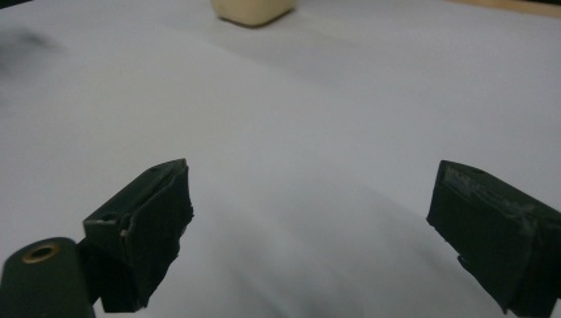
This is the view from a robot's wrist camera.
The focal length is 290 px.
Prompt: how far between the surface at <196, 51> and the surface at <229, 129>
Answer in m. Round it.
Response: 0.14 meters

Prompt: Estimate the real-world distance between the surface at <349, 25> and the surface at <359, 163>. Answer in m. Round it.
Response: 0.20 meters

Prompt: Quick one: depth of the surface at <349, 25>, in m? Round it.
Response: 0.31 meters

Prompt: Which sits closer to the camera, the surface at <359, 163> or the surface at <196, 51>, in this frame?
Response: The surface at <359, 163>

Prompt: Depth reading at the surface at <126, 252>, in m? Round it.
Response: 0.06 meters

Prompt: From the camera, how far is the surface at <246, 207>, in m? Round it.
Response: 0.16 meters

Prompt: Less than 0.1 meters from the camera: is that where the surface at <229, 129> is? Write 1 for yes and 0 for no.
Response: 0

Prompt: how far is the surface at <126, 252> from the surface at <211, 62> in real life
Answer in m. Round it.
Response: 0.25 meters

